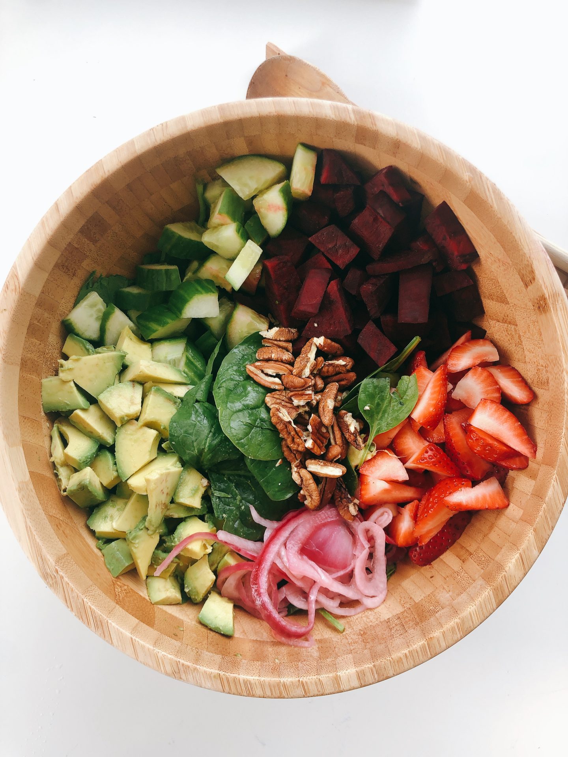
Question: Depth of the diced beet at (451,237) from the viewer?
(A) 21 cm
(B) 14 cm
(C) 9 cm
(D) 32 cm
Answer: D

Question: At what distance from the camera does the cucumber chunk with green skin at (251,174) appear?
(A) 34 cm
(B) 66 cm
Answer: A

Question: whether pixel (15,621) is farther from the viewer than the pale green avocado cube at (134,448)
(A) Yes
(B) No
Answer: A

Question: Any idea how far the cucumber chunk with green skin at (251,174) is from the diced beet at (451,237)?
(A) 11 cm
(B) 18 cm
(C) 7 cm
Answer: A

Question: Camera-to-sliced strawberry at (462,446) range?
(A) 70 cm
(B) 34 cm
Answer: B

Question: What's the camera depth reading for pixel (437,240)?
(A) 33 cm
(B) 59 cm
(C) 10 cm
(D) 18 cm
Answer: A

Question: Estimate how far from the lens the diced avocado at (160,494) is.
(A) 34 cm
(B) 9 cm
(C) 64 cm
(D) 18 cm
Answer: A

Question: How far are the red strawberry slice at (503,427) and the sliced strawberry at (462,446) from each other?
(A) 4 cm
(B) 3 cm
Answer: B

